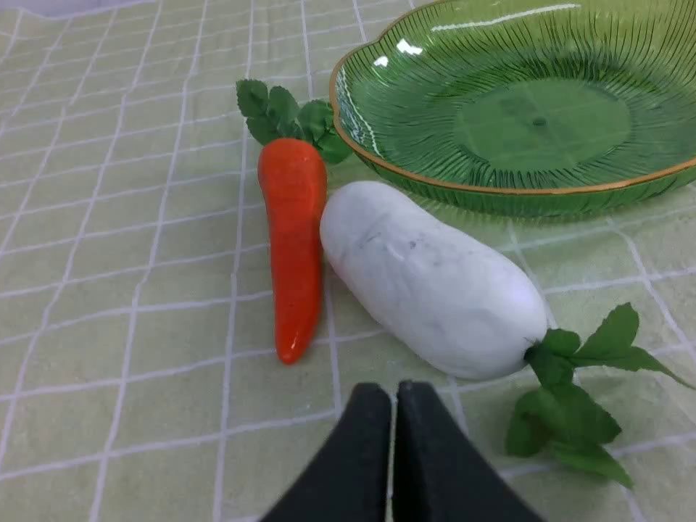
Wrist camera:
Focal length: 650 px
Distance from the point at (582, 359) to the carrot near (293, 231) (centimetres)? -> 14.5 cm
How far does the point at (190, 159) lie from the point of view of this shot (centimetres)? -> 44.4 cm
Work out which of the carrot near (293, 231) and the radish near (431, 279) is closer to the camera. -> The radish
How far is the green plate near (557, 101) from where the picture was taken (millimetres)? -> 408 mm
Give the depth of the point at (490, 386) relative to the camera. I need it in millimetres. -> 259 mm
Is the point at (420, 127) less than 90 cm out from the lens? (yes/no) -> Yes
